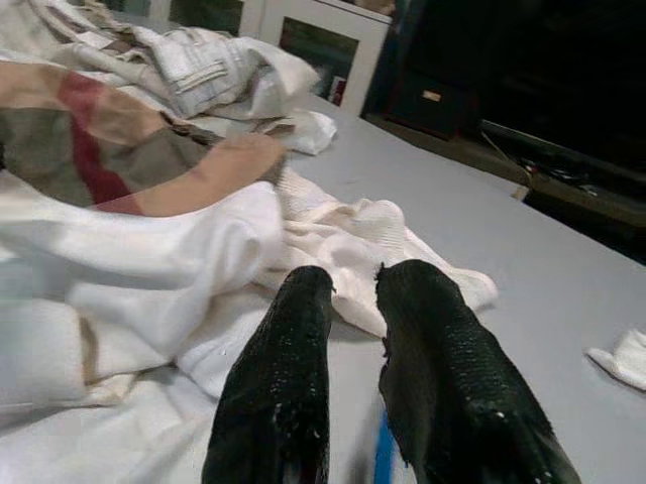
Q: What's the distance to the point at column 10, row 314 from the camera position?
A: ~15.1cm
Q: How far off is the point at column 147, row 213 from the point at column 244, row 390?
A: ~15.8cm
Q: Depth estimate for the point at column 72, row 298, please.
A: ~16.8cm
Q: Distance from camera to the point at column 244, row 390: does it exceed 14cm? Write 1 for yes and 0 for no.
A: 0
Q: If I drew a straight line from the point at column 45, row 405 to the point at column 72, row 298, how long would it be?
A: ~4.2cm
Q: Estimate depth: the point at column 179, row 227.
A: ~19.3cm
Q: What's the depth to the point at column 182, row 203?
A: ~20.8cm
